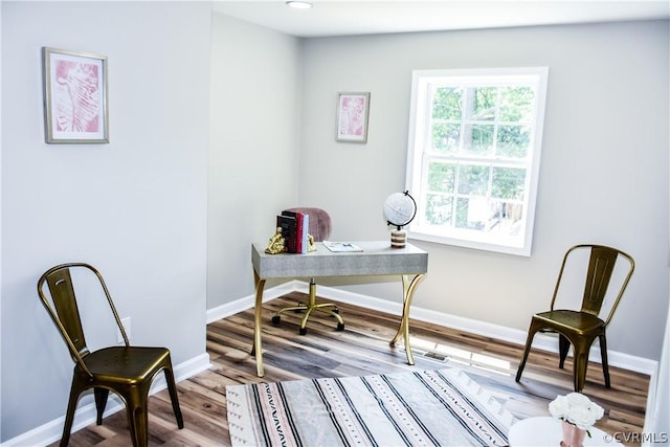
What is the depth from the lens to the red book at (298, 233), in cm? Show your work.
Edge pixels: (297, 211), (297, 253)
Real size across the line of sight ≈ 26.3 cm
Apparent size = 253 - 211 = 42 px
Focal length ≈ 540 px
Depth = focal length * real size / apparent size = 540 * 26.3 / 42 = 338.1 cm
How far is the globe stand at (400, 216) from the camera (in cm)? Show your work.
Edge pixels: (392, 193), (405, 247)
Real size across the line of sight ≈ 37.2 cm
Apparent size = sqrt((405 - 392)^2 + (247 - 193)^2) = 56 px
Depth = focal length * real size / apparent size = 540 * 37.2 / 56 = 358.7 cm
